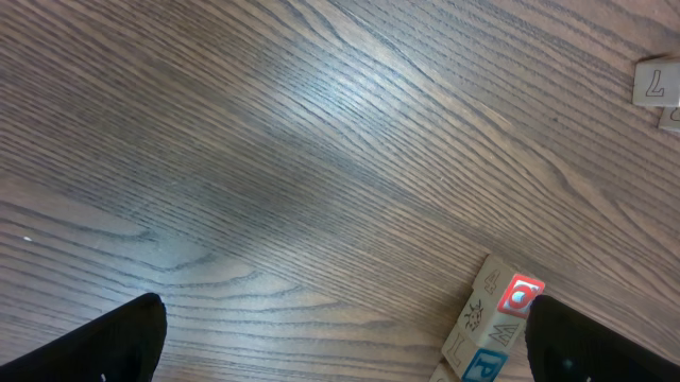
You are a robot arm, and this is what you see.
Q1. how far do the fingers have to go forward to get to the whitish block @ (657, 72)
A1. 17 centimetres

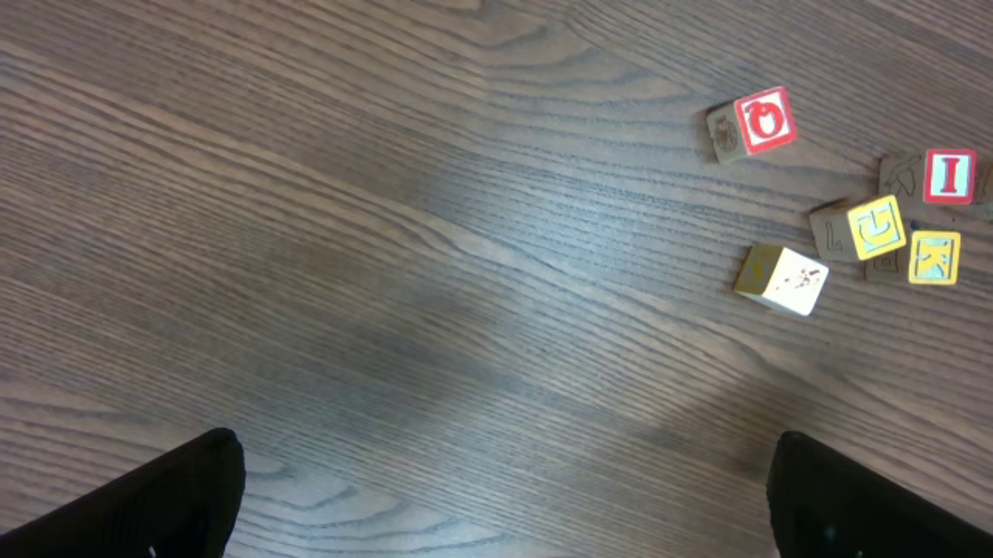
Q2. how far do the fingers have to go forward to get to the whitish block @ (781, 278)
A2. 17 centimetres

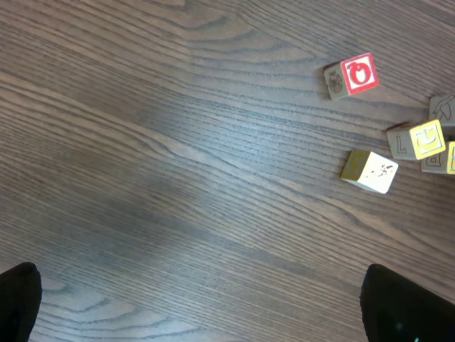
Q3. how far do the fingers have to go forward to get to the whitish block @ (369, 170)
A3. 17 centimetres

